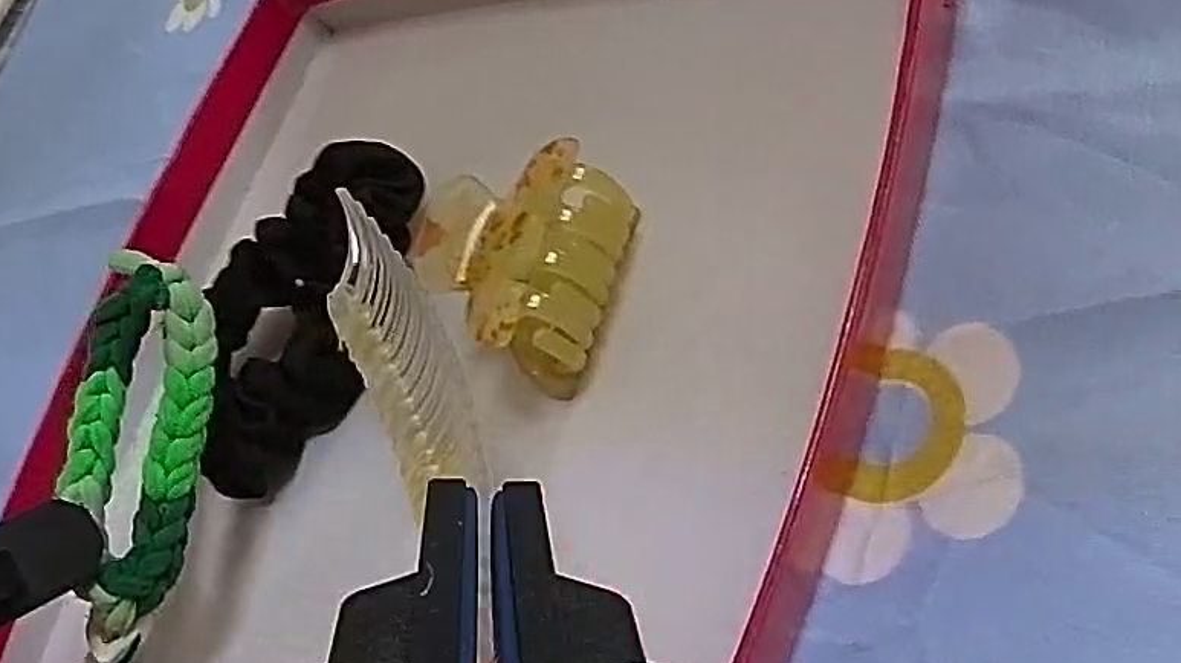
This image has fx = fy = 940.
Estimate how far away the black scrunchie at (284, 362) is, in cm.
22.4
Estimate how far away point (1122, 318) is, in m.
0.117
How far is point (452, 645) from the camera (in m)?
0.090
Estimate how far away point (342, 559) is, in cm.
19.3
